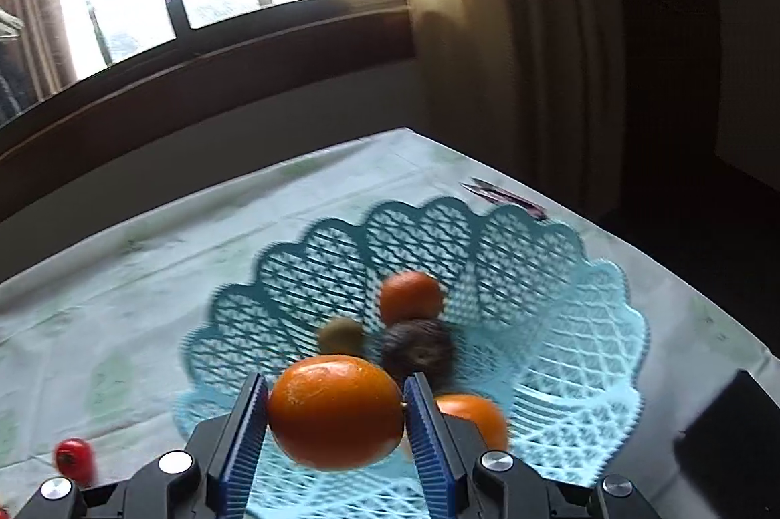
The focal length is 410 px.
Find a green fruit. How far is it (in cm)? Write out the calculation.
Position in the image: (341, 335)
Edges: (317, 334), (364, 338)
Size in the image = sqrt((364 - 317)^2 + (338 - 334)^2) = 47 px
Physical size ≈ 2.6 cm
Distance from the camera = focal length * physical size / size in the image = 410 * 2.6 / 47 = 22.7 cm
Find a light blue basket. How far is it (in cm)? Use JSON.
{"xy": [558, 325], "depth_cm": 19.0}
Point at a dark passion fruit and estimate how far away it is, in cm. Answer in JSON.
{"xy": [415, 349], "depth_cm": 19.8}
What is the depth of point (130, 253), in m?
0.43
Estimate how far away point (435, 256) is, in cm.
25.6
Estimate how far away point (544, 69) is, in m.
0.65
